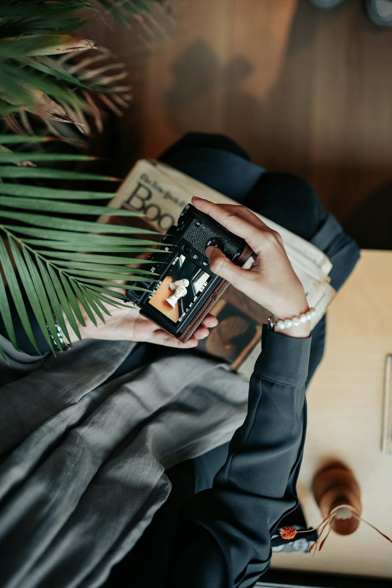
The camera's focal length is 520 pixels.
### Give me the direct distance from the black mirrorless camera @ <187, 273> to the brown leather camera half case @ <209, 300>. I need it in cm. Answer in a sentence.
The straight-line distance between the black mirrorless camera @ <187, 273> and the brown leather camera half case @ <209, 300> is 3.8 centimetres.

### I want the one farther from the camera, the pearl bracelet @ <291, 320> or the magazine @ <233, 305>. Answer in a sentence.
Looking at the pearl bracelet @ <291, 320> and the magazine @ <233, 305>, the one further back is the magazine.

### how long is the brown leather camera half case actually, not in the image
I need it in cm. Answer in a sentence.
The real-world length of the brown leather camera half case comes to approximately 12.4 centimetres.

